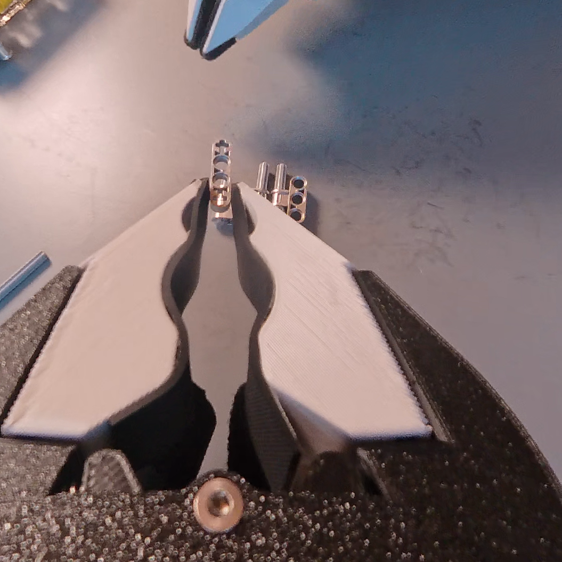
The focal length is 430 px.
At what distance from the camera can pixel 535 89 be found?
0.22m

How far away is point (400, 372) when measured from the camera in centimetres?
7.9

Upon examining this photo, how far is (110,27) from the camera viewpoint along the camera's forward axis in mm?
219

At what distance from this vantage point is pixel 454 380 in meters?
0.08

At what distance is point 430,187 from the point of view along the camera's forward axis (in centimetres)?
19.7

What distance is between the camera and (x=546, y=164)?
20.4 centimetres

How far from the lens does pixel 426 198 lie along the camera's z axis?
7.69 inches

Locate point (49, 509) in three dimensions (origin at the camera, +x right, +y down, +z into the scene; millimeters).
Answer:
(-28, 27, 52)

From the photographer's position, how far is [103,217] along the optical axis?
0.18 m

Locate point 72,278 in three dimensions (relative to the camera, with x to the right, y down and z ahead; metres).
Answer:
(-0.046, -0.001, 0.089)

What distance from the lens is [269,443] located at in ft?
0.52
